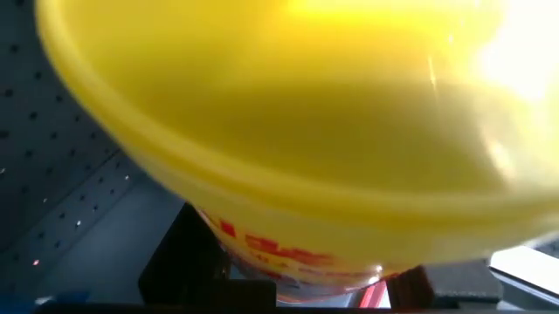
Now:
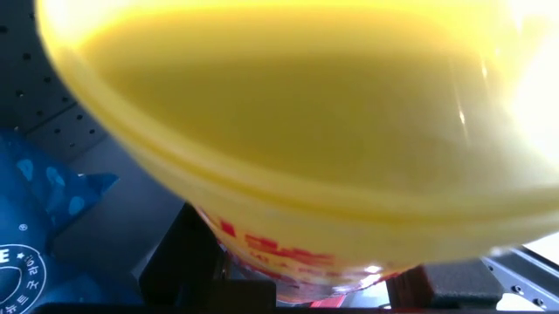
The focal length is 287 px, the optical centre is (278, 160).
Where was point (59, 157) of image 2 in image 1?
[21, 284]
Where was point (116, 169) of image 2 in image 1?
[88, 282]
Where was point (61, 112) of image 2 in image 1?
[17, 238]
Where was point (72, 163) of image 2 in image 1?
[37, 285]
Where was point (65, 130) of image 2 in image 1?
[24, 254]
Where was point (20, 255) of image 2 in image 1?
out of view
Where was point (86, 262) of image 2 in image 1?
out of view
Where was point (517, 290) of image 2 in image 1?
out of view
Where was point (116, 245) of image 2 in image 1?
out of view
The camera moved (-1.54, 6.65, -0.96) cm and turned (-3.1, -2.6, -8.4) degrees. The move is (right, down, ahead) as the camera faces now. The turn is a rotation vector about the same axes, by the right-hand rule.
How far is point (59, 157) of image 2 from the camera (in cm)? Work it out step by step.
In image 1: (21, 284)
Lens distortion: small
Corrected for the turn = (21, 284) rotated by (3.1, 2.6, 8.4) degrees = (35, 226)
Parallax in y = 226 − 157 = 69 px
Pixels from centre = 226 − 160 = 66 px
Depth = (focal length × move down − pixels from centre × move ahead) ÷ parallax = (287 × 6.65 − 66 × (-0.96)) ÷ 69 = (1908.55 − (-63.36)) ÷ 69 = 1971.91 ÷ 69 = 28.6 cm
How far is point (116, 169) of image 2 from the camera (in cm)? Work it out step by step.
In image 1: (88, 282)
Lens distortion: small
Corrected for the turn = (88, 282) rotated by (3.1, 2.6, 8.4) degrees = (96, 234)
Parallax in y = 234 − 169 = 65 px
Pixels from centre = 234 − 160 = 74 px
Depth = (focal length × move down − pixels from centre × move ahead) ÷ parallax = (287 × 6.65 − 74 × (-0.96)) ÷ 65 = (1908.55 − (-71.04)) ÷ 65 = 1979.59 ÷ 65 = 30.5 cm
